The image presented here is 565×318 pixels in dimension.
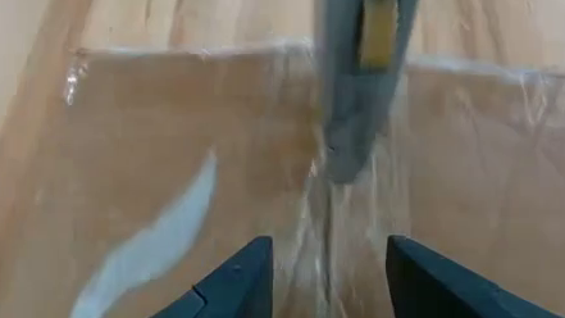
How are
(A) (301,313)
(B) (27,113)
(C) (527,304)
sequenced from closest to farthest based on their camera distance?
1. (C) (527,304)
2. (A) (301,313)
3. (B) (27,113)

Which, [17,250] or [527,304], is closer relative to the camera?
[527,304]

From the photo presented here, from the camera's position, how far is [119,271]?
0.721ft

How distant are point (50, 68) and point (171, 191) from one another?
0.403ft

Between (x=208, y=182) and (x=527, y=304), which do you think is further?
(x=208, y=182)

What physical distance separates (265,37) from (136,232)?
0.511 feet

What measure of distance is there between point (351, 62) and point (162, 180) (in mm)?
175

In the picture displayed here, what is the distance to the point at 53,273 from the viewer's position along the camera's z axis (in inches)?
8.65

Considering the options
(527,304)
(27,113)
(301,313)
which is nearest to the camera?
(527,304)

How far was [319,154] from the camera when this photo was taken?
252 millimetres

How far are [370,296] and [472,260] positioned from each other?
0.061 metres

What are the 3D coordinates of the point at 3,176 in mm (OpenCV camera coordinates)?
(-162, 10, 243)

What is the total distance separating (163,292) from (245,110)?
0.389 ft

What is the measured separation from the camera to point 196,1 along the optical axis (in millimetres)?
307

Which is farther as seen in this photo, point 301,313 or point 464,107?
point 464,107

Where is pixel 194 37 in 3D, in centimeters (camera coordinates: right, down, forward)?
(-6.0, -8.3, 29.2)

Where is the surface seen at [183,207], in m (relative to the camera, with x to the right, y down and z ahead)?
(-0.056, 0.027, 0.236)

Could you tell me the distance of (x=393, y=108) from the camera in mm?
269

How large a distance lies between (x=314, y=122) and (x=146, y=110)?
106 mm

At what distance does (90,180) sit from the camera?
244mm

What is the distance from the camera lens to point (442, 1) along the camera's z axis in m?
0.313

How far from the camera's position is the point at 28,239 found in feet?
0.747

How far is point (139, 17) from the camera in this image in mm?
300
